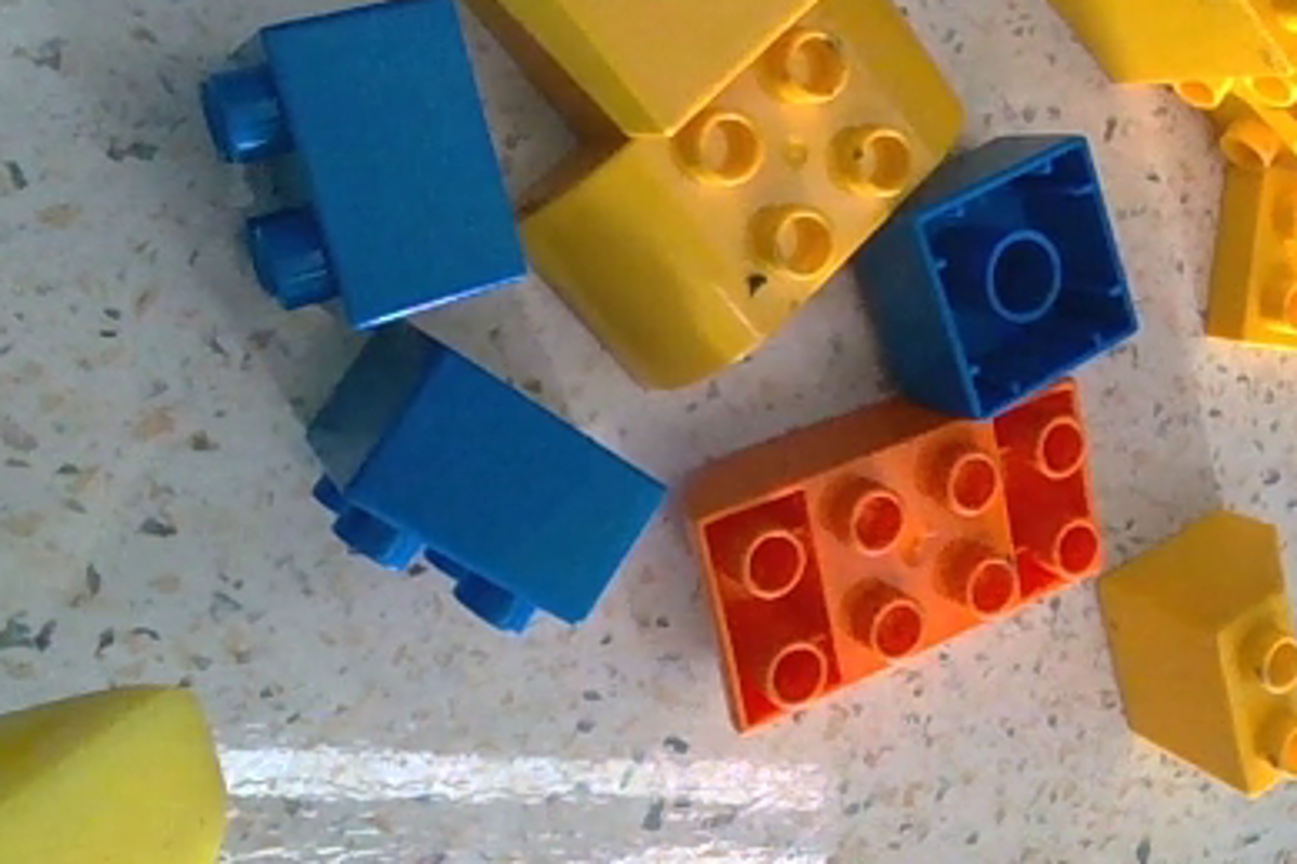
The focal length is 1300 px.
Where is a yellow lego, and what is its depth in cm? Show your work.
Position in the image: (1208, 652)
Edge pixels: (1180, 534), (1238, 788)
Span in the image = sqrt((1238 - 1180)**2 + (788 - 534)**2) = 261 px
True span ~ 4.2 cm
Depth = focal length * true span / span in the image = 1300 * 4.2 / 261 = 20.9 cm
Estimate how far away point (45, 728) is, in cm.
8.2
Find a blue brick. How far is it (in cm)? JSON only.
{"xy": [451, 475], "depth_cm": 13.8}
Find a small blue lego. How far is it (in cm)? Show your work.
Position in the image: (991, 275)
Edge pixels: (874, 323), (1111, 234)
Span in the image = sqrt((1111 - 874)**2 + (323 - 234)**2) = 253 px
True span ~ 3.7 cm
Depth = focal length * true span / span in the image = 1300 * 3.7 / 253 = 19.0 cm
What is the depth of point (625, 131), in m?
0.156
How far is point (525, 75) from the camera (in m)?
0.170
